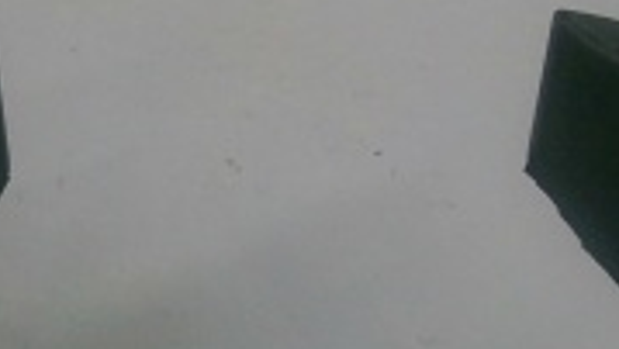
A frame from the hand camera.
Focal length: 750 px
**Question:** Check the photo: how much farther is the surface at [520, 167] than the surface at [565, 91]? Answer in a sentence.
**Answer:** The surface at [520, 167] is more remote from the camera than the surface at [565, 91] by 11.2 cm.

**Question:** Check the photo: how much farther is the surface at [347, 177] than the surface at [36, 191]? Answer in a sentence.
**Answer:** The surface at [347, 177] is more remote from the camera than the surface at [36, 191] by 2.7 cm.

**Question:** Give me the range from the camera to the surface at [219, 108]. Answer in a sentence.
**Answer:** From the viewpoint of this photo, the surface at [219, 108] is 19.7 cm away.

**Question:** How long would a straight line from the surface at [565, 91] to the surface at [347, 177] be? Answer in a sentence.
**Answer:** The surface at [565, 91] and the surface at [347, 177] are 9.7 cm apart.

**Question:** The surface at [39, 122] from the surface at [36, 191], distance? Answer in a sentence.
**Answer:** Measured in 3D, the distance from the surface at [39, 122] to the surface at [36, 191] is 2.0 cm.

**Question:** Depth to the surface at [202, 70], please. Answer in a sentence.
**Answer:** In camera coordinates, the surface at [202, 70] has a depth of 20.4 cm.

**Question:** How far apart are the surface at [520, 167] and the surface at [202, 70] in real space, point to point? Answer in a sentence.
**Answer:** The 3D distance between the surface at [520, 167] and the surface at [202, 70] comes to 9.1 cm.

